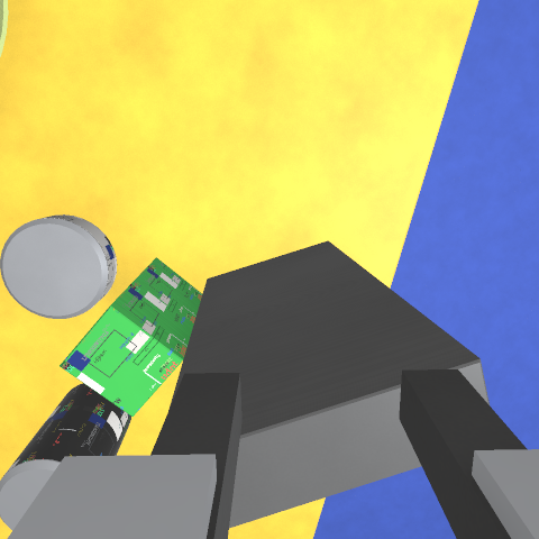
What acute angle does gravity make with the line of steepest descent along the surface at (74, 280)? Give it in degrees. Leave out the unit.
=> 90
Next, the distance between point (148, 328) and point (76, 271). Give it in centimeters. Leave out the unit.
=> 12.9
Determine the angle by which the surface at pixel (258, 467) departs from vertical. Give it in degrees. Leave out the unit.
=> 90
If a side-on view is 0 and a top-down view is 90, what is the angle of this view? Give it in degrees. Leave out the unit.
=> 77
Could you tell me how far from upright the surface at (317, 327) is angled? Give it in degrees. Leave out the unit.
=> 0
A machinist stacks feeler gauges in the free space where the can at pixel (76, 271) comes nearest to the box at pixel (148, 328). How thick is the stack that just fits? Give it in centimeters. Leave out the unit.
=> 1.3
